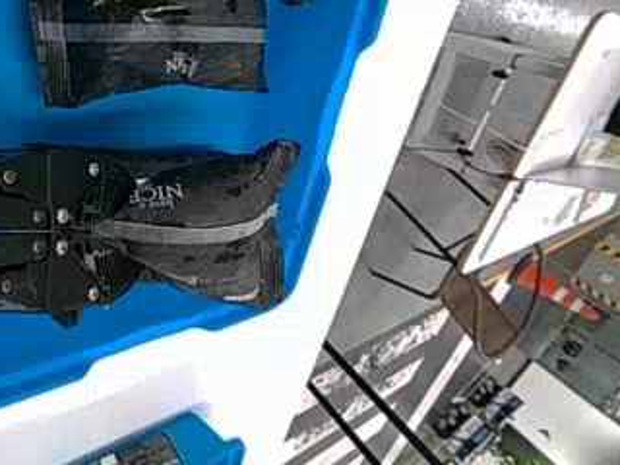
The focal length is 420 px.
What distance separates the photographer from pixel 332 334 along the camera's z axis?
2.561 metres

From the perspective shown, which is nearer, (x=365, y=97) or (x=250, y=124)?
(x=250, y=124)

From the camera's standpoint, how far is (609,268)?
7.019m

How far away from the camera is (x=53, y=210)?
0.135 metres

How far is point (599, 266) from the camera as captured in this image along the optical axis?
708.7cm

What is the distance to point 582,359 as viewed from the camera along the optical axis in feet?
30.521

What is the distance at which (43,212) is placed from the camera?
0.131 m

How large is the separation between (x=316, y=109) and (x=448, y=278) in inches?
70.16

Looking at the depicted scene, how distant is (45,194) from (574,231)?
651.5 cm

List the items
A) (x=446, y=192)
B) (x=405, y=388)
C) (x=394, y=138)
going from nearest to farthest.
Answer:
(x=394, y=138), (x=446, y=192), (x=405, y=388)

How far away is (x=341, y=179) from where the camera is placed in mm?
430

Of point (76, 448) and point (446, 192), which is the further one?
point (446, 192)

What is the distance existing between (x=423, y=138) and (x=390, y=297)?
1.790 meters

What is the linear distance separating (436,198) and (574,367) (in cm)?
896.2

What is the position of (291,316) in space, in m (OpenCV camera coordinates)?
(-0.024, 0.106, 0.525)

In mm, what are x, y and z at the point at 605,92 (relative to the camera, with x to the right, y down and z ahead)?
(663, -317, 990)

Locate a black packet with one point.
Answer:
(204, 185)

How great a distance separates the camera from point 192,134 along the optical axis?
0.920 feet
